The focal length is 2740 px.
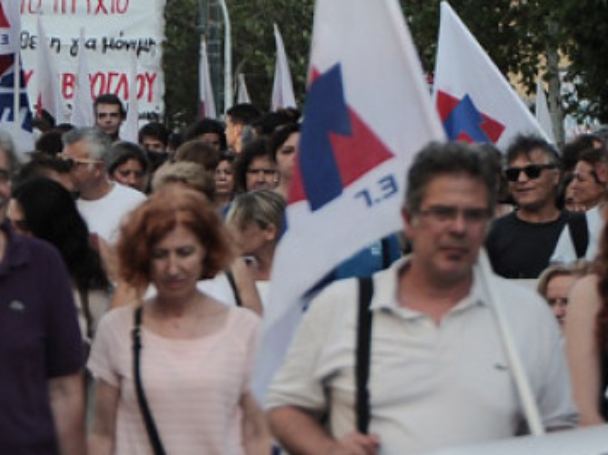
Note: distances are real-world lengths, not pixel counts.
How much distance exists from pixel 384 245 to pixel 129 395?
100 cm

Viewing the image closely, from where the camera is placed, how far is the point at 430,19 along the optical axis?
1385 inches

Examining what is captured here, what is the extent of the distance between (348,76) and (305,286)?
48 centimetres

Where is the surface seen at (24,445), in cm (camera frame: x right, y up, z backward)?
(-63, -49, -614)

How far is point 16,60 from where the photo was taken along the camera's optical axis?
15374 millimetres

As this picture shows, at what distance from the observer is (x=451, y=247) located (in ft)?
18.5

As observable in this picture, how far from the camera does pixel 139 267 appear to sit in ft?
22.2

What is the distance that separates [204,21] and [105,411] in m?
31.4

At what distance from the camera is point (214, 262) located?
685cm

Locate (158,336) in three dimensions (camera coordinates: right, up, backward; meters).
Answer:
(-0.35, -0.27, -6.69)

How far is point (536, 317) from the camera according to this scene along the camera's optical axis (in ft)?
18.8

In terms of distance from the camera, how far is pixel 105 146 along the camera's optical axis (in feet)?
37.4

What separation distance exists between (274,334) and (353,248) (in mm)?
271

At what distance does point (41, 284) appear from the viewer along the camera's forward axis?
6.32 metres

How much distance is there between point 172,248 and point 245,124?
30.8 ft

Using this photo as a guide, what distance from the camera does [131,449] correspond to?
6615 mm

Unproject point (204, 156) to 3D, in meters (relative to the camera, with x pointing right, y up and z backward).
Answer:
(-0.42, 0.30, -11.60)

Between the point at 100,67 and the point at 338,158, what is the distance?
18.7 metres
